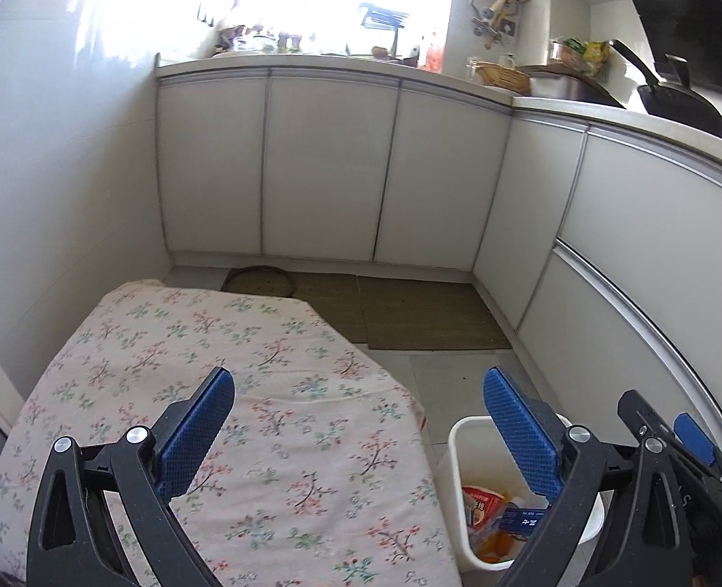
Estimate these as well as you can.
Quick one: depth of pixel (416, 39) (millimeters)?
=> Roughly 1024 mm from the viewpoint.
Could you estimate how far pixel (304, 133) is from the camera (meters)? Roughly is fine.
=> 0.84 m, roughly.
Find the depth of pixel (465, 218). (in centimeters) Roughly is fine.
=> The camera is 104 cm from pixel (465, 218).
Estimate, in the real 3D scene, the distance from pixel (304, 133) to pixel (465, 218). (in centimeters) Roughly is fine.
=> Around 63 cm, point to point.
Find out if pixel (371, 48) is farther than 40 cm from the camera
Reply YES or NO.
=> YES
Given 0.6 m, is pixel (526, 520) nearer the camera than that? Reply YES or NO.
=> YES
